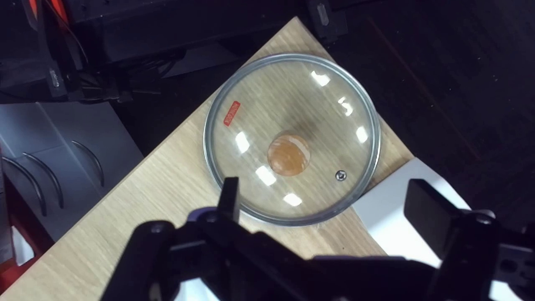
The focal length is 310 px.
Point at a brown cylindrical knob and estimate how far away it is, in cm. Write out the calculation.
Position in the image: (289, 151)
Endpoints: (267, 154), (310, 154)
Size in the image = 310 - 267 = 43 px
Physical size ≈ 3.6 cm
Distance = focal length · physical size / size in the image = 310 · 3.6 / 43 = 26.0 cm
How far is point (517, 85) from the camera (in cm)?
108.5
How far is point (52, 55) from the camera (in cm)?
29.8
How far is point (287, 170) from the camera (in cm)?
26.2
